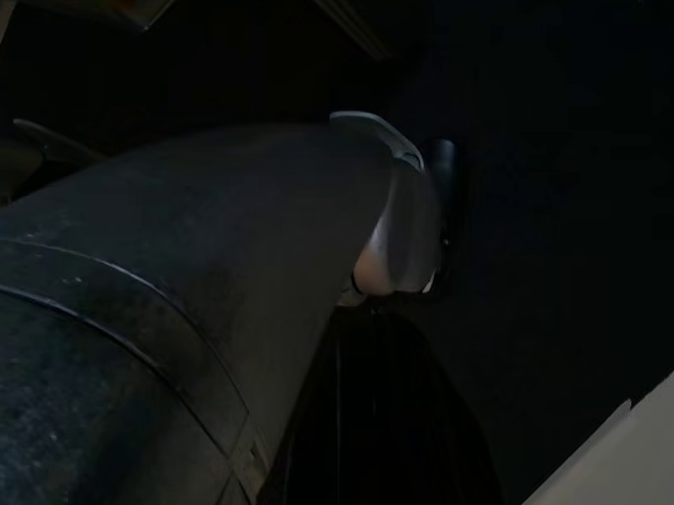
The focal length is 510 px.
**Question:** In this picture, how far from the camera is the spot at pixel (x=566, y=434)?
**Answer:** The spot at pixel (x=566, y=434) lies at roughly 72.6 cm from the camera.

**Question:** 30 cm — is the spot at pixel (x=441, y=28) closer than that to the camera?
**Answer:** No.

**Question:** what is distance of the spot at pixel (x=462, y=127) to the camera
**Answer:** The camera depth at the spot at pixel (x=462, y=127) is 66.4 cm.

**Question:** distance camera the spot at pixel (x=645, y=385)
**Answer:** From the look of it, the spot at pixel (x=645, y=385) is 67.5 cm from the camera.

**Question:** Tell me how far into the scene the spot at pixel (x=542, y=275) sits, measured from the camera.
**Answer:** Measured from the camera, the spot at pixel (x=542, y=275) is 67.4 cm away.

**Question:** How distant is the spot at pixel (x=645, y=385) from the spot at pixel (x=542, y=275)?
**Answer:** The vector from the spot at pixel (x=542, y=275) to the spot at pixel (x=645, y=385) has a length of 18.3 cm.

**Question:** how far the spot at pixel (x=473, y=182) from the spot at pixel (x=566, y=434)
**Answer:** The actual distance between the spot at pixel (x=473, y=182) and the spot at pixel (x=566, y=434) is close to 36.0 cm.

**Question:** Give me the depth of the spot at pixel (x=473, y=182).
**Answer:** Along the camera's viewing axis, the spot at pixel (x=473, y=182) is 67.5 cm out.

